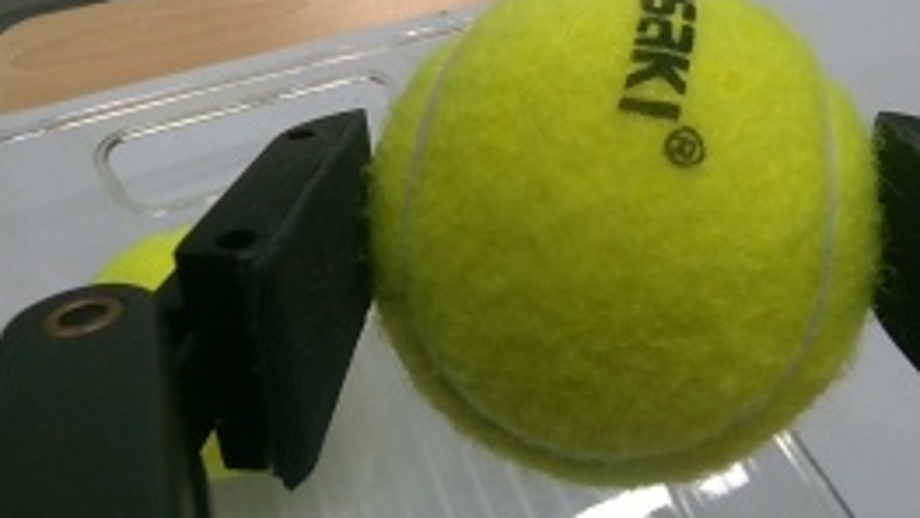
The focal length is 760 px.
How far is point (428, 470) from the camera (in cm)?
21.7
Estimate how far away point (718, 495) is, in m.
0.219
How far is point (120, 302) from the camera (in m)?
0.075
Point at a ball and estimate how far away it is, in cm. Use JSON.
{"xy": [624, 222], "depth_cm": 8.6}
